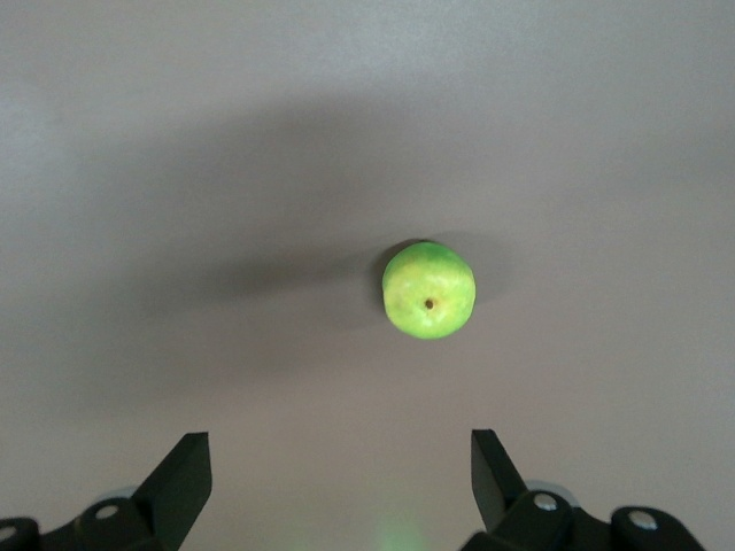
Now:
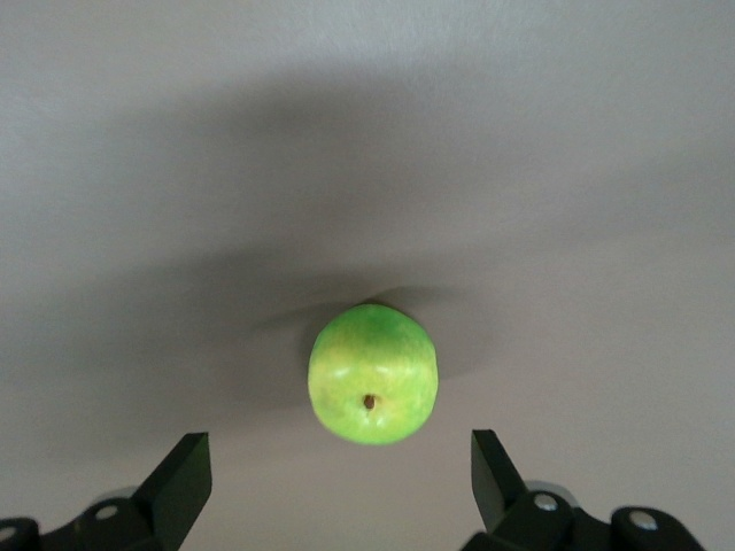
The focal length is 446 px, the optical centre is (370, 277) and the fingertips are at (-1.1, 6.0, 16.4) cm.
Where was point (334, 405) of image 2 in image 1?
[406, 306]
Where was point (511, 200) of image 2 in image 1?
[525, 170]
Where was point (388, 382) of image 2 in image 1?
[444, 287]
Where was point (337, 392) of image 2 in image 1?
[408, 295]
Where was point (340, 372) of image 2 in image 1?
[411, 281]
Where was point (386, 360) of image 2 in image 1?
[443, 272]
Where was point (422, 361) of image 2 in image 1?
[466, 274]
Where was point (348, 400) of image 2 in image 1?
[415, 302]
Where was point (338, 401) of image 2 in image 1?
[408, 302]
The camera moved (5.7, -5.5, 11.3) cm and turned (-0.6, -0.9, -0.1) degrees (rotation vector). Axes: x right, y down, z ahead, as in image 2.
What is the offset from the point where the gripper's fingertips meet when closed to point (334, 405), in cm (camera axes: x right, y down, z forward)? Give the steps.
Match in image 1: (406, 306)
Lens distortion: small
Corrected for the turn = (406, 306) rotated by (0.6, 0.9, 0.1) degrees = (413, 301)
Shift in y = 301 - 405 = -104 px
Pixels from centre = 301 - 277 = 24 px
Depth = (focal length * move down - pixels from centre * move ahead) / shift = (446 * (-5.5) - 24 * 11.3) / (-104) = (-2453 - 271.2) / (-104) = -2724.2 / (-104) = 26.2 cm
Right of the camera = (x - centre x) * depth / focal length = (334 - 370) * 26.2 / 446 = -2.1 cm
Down from the camera = (y - centre y) * depth / focal length = (405 - 277) * 26.2 / 446 = 7.5 cm
Offset = (right, down, depth) - fingertips = (-2.1, 7.5, 26.2) - (-1.1, 6.0, 16.4) = (-1.0, 1.5, 9.8) cm
Is that point where the fingertips would close? no
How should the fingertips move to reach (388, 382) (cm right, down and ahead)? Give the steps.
Match in image 1: (444, 287)
Lens distortion: small
Corrected for the turn = (444, 287) rotated by (0.6, 0.9, 0.1) degrees = (451, 282)
Shift in y = 282 - 382 = -100 px
Pixels from centre = 282 - 277 = 5 px
Depth = (focal length * move down - pixels from centre * move ahead) / shift = (446 * (-5.5) - 5 * 11.3) / (-100) = (-2453 - 56.5) / (-100) = -2509.5 / (-100) = 25.1 cm
Right of the camera = (x - centre x) * depth / focal length = (388 - 370) * 25.1 / 446 = 1.0 cm
Down from the camera = (y - centre y) * depth / focal length = (382 - 277) * 25.1 / 446 = 5.9 cm
Offset = (right, down, depth) - fingertips = (1.0, 5.9, 25.1) - (-1.1, 6.0, 16.4) = (2.1, -0.1, 8.7) cm
Is that point where the fingertips would close? no
